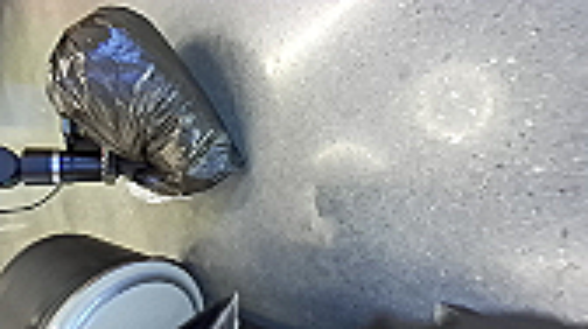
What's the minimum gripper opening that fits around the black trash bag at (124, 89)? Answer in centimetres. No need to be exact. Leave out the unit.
18
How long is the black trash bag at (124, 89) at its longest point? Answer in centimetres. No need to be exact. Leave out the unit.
29
